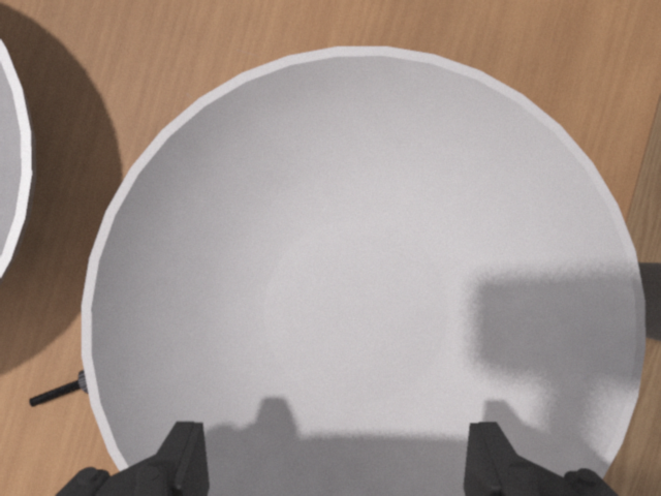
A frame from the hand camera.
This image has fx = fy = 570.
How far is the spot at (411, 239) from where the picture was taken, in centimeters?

approx. 22.5 centimeters

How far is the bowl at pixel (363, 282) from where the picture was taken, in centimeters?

approx. 22.5 centimeters

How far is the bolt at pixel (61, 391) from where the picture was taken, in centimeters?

approx. 22.1 centimeters

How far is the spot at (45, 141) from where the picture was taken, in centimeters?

approx. 22.8 centimeters

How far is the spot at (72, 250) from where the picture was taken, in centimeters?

approx. 22.8 centimeters

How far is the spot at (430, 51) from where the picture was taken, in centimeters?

approx. 23.0 centimeters

